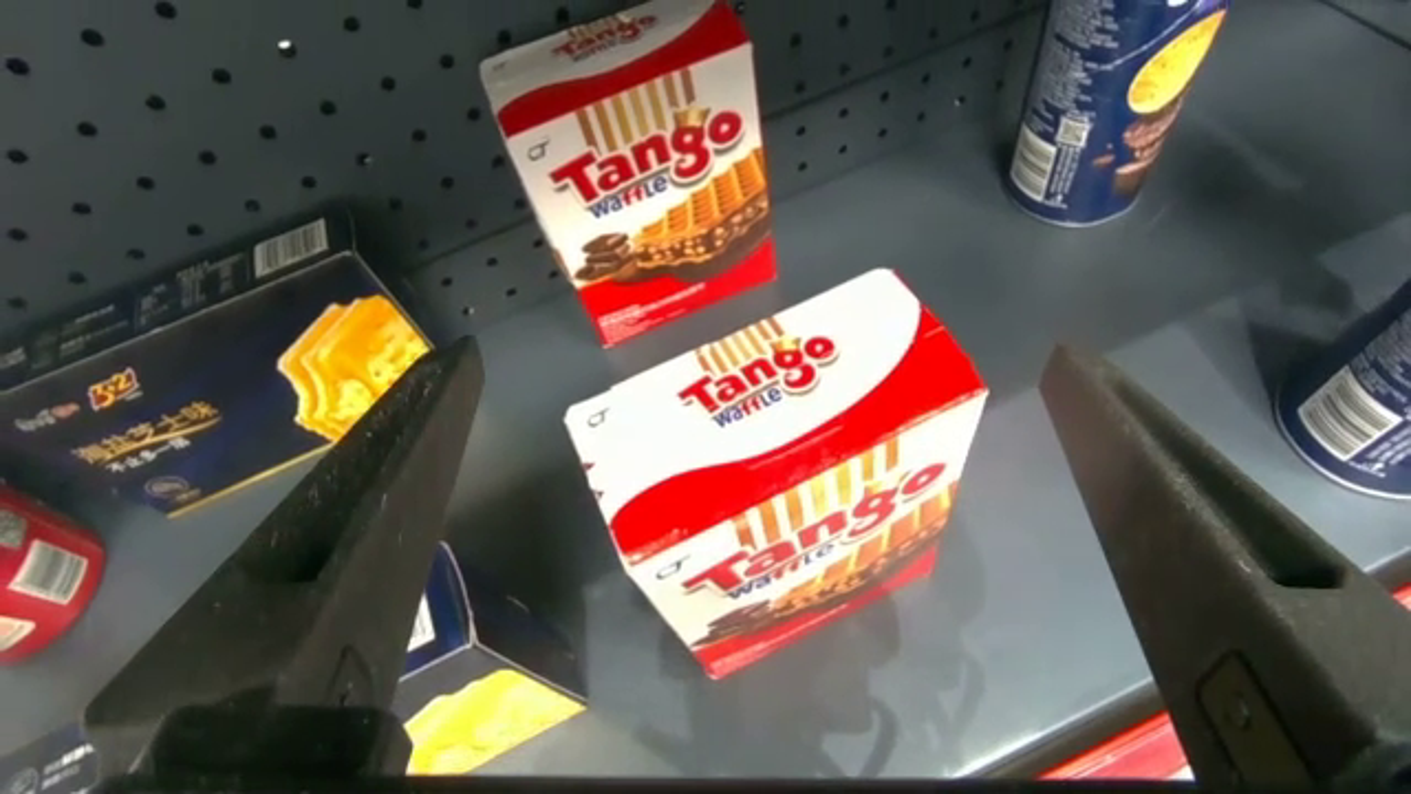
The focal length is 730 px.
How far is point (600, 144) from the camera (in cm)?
27.9
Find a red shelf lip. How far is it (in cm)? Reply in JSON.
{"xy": [1138, 757], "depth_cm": 25.3}
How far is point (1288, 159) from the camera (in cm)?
36.9
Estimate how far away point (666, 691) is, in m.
0.284
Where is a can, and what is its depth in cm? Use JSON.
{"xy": [1125, 47], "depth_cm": 29.0}
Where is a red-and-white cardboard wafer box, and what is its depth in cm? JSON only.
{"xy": [772, 453], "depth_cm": 17.4}
